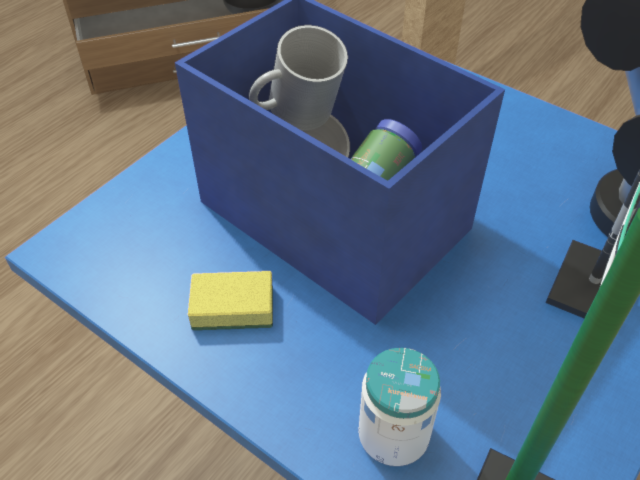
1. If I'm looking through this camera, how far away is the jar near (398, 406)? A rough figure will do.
The distance between the lens and the jar near (398, 406) is 61 cm.
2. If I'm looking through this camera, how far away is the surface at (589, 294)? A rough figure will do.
The distance between the lens and the surface at (589, 294) is 81 cm.
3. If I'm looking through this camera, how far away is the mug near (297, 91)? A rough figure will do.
The distance between the lens and the mug near (297, 91) is 79 cm.
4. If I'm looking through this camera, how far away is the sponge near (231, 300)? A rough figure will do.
The distance between the lens and the sponge near (231, 300) is 79 cm.
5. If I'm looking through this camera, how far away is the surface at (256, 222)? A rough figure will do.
The distance between the lens and the surface at (256, 222) is 86 cm.
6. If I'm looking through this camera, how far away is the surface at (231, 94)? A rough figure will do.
The distance between the lens and the surface at (231, 94) is 73 cm.
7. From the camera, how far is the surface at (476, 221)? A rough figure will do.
Relative to the camera, the surface at (476, 221) sits at a depth of 91 cm.
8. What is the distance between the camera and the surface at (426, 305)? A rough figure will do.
The surface at (426, 305) appears at a camera distance of 82 cm.
